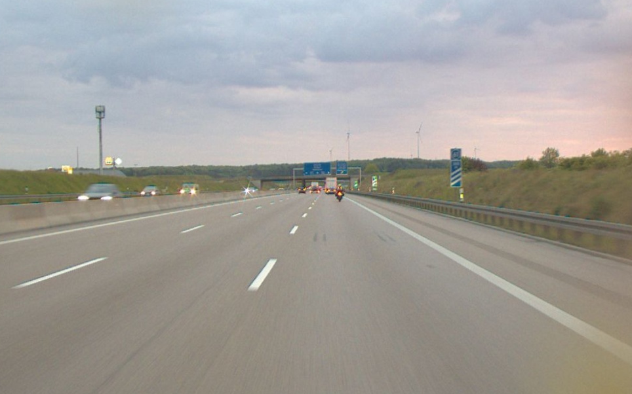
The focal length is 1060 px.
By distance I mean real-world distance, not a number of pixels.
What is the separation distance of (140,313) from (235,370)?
13.6ft

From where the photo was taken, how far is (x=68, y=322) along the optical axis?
1159cm

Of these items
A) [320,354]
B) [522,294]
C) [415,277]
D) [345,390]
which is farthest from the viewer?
[415,277]

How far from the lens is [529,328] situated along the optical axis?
1120cm

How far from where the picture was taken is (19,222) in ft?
108

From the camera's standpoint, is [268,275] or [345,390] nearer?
[345,390]

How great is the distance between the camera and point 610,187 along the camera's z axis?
36.5m

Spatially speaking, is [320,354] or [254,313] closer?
[320,354]

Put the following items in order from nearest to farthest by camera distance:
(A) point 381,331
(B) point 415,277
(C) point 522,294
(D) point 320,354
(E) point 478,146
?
(D) point 320,354, (A) point 381,331, (C) point 522,294, (B) point 415,277, (E) point 478,146

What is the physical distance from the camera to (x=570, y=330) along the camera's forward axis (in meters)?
11.0

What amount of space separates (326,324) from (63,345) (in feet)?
9.47

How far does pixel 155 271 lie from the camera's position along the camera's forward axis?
18.2 metres

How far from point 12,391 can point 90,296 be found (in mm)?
6591

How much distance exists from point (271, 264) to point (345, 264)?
1401 mm

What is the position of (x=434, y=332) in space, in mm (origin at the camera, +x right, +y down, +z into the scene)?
(1213, 1323, 10796)

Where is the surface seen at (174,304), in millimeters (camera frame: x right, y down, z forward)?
(-1773, 1292, 13384)

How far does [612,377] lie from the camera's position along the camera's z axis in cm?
831

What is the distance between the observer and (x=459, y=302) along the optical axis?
541 inches

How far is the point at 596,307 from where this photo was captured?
1303 cm

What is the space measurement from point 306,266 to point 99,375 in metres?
11.1

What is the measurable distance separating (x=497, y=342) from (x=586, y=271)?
8.83m

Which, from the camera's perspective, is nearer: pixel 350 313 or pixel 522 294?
pixel 350 313

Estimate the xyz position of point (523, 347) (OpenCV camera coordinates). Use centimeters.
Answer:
(194, 135, 985)
